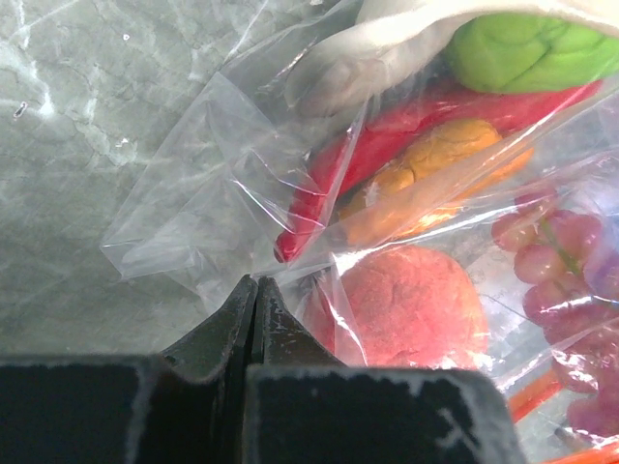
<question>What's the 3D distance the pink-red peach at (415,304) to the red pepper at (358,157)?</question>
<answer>I get 0.067 meters.</answer>
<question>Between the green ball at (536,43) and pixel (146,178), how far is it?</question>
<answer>That's roughly 0.140 meters.</answer>
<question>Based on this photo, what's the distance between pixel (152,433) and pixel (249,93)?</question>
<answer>Around 0.129 meters.</answer>
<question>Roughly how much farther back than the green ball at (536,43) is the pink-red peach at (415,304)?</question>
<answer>Roughly 0.031 meters farther from the camera.</answer>
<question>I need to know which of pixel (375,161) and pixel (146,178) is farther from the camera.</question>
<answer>Pixel (375,161) is more distant.</answer>
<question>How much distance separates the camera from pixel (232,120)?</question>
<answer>Approximately 0.146 meters.</answer>
